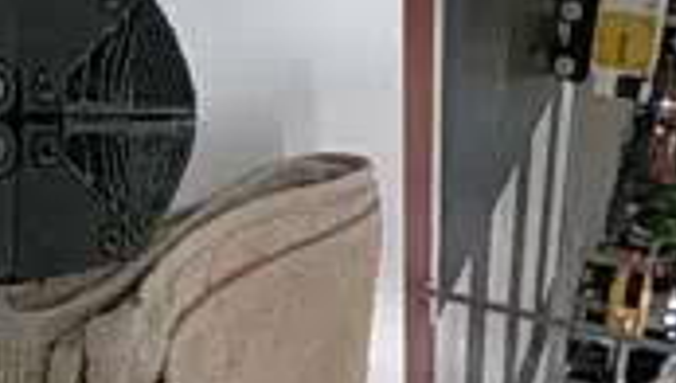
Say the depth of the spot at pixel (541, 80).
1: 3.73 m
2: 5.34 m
2
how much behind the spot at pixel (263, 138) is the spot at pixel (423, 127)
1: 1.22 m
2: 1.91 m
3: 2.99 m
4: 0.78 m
3
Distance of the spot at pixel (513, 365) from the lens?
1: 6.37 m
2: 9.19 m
1
